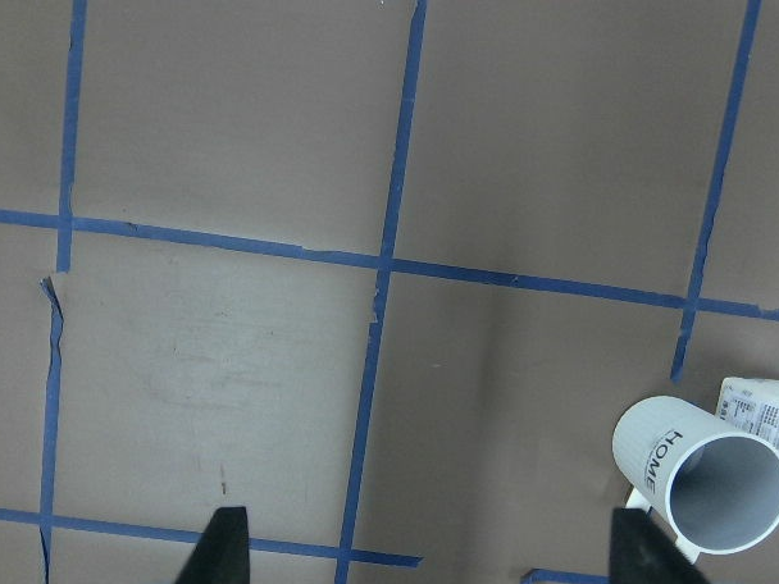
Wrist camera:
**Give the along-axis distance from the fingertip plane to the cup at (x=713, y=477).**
28.4 cm.

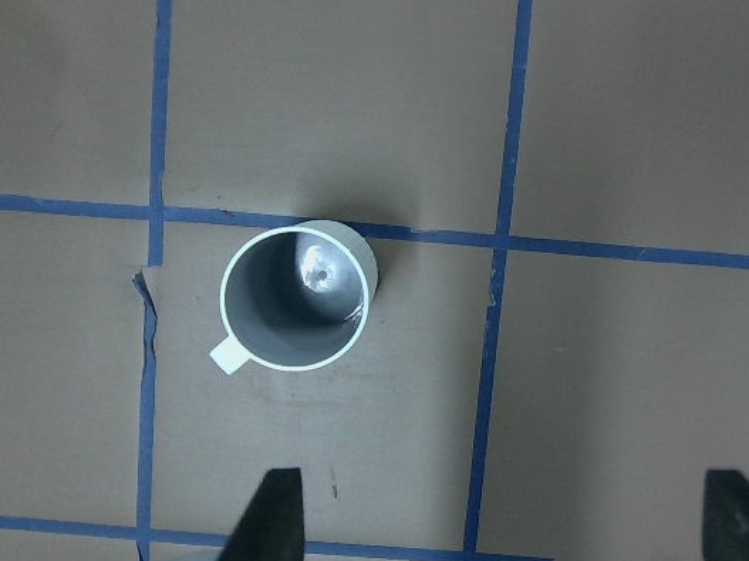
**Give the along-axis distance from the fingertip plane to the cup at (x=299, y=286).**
30.6 cm.

